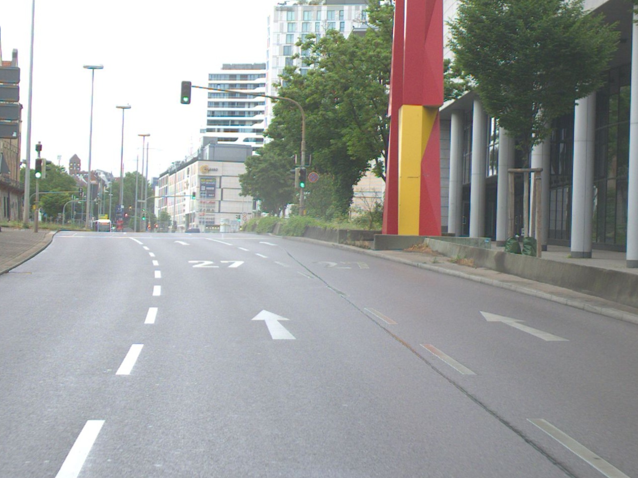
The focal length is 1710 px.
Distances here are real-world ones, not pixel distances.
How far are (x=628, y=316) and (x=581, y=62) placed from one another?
49.6 feet

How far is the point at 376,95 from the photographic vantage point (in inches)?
2511

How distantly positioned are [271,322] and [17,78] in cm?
3179

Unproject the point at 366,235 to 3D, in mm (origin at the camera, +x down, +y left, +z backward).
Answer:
(-115, -1560, -56006)

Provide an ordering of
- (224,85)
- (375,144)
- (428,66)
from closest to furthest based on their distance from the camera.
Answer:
(428,66)
(375,144)
(224,85)

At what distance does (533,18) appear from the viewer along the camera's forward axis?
3650 centimetres

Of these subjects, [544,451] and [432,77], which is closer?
[544,451]

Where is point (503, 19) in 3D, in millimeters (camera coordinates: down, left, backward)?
(-4712, -3987, -36871)

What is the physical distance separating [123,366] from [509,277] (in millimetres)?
17637

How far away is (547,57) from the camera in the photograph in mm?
36498

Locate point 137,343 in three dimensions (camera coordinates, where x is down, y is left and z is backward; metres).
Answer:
(1.10, 1.91, -18.03)

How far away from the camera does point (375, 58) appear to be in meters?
65.3

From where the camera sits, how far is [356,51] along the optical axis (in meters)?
63.9

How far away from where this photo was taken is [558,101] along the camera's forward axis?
37.1 m

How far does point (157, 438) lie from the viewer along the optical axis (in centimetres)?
1093

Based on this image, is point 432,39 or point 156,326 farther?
point 432,39

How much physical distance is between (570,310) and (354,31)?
40520 millimetres

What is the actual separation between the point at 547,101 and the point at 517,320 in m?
15.7

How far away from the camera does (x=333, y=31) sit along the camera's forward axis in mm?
65829

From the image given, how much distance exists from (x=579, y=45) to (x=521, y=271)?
221 inches

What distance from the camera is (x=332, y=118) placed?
78030 millimetres

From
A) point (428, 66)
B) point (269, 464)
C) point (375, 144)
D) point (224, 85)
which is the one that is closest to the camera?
point (269, 464)
